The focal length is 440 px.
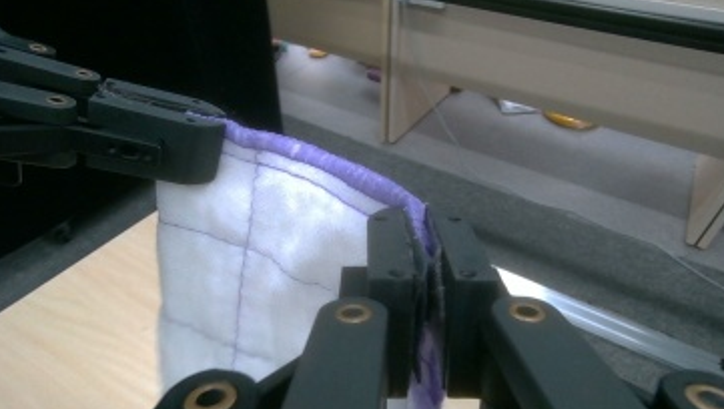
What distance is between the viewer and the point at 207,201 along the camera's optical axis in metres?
0.14

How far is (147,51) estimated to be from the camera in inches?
49.22

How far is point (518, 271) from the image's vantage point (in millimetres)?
1342

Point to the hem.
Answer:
(426, 239)

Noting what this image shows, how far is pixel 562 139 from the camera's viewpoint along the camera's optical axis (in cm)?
190.5

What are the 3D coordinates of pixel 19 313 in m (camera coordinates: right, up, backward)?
(-0.382, -0.122, -0.490)

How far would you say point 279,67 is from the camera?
8.091 feet

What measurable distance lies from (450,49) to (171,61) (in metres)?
0.91

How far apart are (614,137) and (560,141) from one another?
0.26m

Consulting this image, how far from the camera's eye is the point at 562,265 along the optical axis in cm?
135.3

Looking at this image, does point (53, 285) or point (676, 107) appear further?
point (676, 107)

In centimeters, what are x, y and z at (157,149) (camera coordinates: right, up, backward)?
(-6.4, 1.7, -13.9)

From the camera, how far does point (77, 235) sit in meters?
1.47

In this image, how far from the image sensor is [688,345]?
1131mm

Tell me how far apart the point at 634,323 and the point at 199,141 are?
1374 millimetres

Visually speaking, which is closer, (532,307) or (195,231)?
(532,307)

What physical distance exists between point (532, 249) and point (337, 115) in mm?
1092

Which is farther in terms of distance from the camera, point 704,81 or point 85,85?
point 704,81
